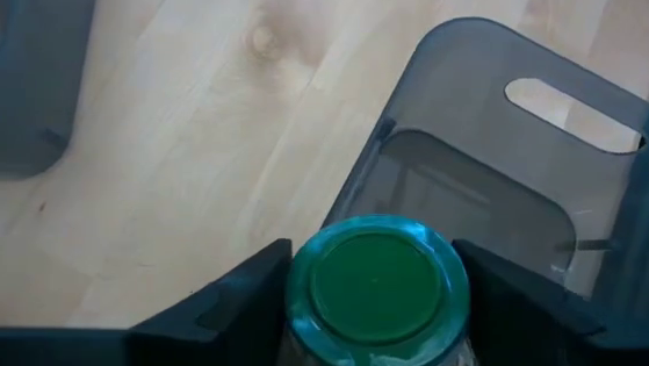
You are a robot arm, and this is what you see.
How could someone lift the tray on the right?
By its cut-out handle slot
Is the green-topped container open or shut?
Shut
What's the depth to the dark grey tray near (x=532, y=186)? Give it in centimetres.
21.1 cm
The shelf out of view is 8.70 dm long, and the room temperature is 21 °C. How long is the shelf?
The shelf is 8.70 dm long.
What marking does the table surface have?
The table has a pale wood grain with a visible knot.
